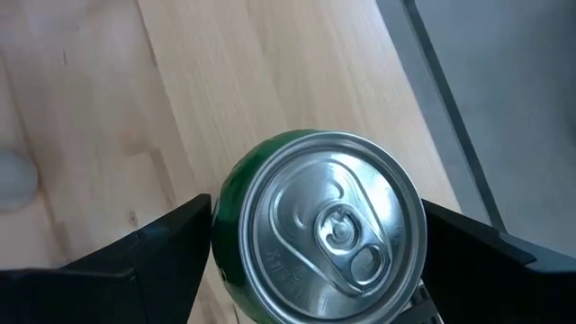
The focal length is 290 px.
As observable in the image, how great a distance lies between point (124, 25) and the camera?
349 millimetres

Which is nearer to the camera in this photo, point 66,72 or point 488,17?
point 66,72

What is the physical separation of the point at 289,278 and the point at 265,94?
168mm

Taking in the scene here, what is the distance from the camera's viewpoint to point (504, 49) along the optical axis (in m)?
1.690

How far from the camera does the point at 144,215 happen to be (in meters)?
0.316

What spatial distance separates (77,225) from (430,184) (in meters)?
0.343

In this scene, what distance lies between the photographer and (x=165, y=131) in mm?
337

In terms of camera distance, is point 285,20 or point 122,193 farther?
point 122,193

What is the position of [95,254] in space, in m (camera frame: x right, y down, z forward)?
(-0.041, 0.021, 0.062)

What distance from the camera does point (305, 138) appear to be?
0.082 meters

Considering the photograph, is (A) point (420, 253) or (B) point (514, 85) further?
(B) point (514, 85)

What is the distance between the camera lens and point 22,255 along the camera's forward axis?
0.282 metres

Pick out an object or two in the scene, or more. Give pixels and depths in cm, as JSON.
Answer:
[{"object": "green canned beverage", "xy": [315, 226], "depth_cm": 7.6}]

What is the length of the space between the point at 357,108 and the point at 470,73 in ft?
5.612

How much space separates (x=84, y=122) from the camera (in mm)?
318

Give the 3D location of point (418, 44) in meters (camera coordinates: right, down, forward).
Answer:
(0.707, -0.607, 1.547)

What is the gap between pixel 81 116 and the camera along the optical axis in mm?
318

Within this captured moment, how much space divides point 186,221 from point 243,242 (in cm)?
1.8
